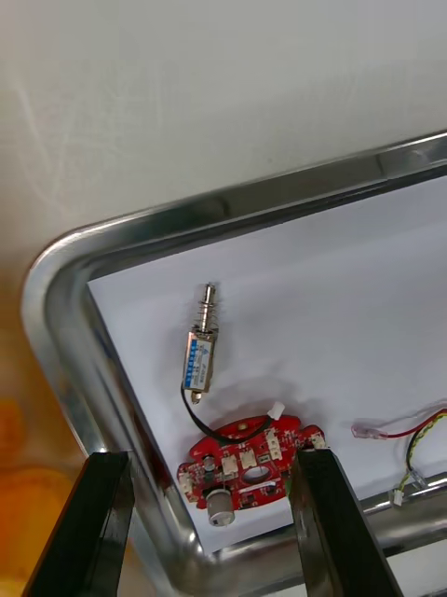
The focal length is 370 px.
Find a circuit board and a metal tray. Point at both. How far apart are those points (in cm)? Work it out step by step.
Circuit board: at (261, 469), depth ≈ 23.0 cm
Metal tray: at (58, 312), depth ≈ 15.8 cm
Gap in the image plane ≈ 14.2 cm
Depth gap = 23.0 - 15.8 = 7.2 cm
Straight-line distance = √(gap in the image plane² + depth gap²) = √(14.2² + 7.2²) = 15.9 cm
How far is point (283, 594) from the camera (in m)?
0.28
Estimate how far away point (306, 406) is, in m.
0.22
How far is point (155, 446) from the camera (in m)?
0.21
